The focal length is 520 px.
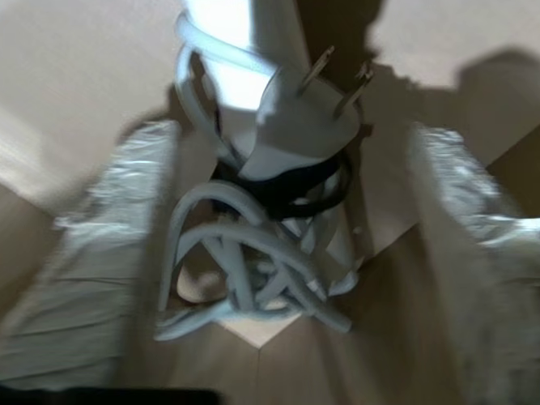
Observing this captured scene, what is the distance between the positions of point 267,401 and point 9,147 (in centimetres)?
15.9

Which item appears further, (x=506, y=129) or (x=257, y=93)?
(x=506, y=129)

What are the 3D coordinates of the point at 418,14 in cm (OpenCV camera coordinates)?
(5.3, -6.8, 18.3)

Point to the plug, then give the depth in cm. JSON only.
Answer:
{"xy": [303, 124], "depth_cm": 15.3}

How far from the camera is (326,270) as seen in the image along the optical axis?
194 mm

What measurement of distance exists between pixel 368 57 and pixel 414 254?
0.085 m

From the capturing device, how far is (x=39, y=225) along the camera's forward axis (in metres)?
0.226

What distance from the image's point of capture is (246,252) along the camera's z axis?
177mm

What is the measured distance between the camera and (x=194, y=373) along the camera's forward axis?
23.1 centimetres

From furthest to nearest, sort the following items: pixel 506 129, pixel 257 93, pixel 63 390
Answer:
pixel 506 129 → pixel 257 93 → pixel 63 390

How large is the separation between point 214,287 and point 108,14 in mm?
125

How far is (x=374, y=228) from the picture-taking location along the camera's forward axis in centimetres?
23.3

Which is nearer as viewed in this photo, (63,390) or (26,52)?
(63,390)

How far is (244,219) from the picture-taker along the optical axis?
6.47 inches

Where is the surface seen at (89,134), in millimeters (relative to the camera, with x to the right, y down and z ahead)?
(-76, -29, 213)

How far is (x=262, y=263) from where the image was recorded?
0.590ft

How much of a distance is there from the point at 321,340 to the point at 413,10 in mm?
143

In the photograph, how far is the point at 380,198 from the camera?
0.736ft
